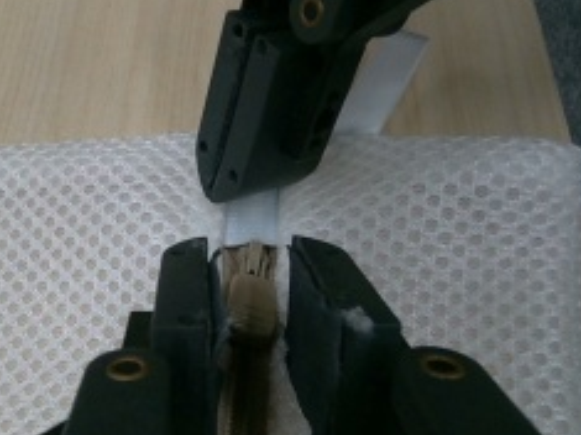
Camera-to-surface at [87, 290] range, in millimeters?
=> 120 millimetres.
In this picture, how far from the camera is the tan zipper at [243, 367], in millimeters?
=> 101 millimetres.
Can you tell me whether the surface at [470, 322] or the surface at [513, 30] is closer to the camera?
=> The surface at [470, 322].
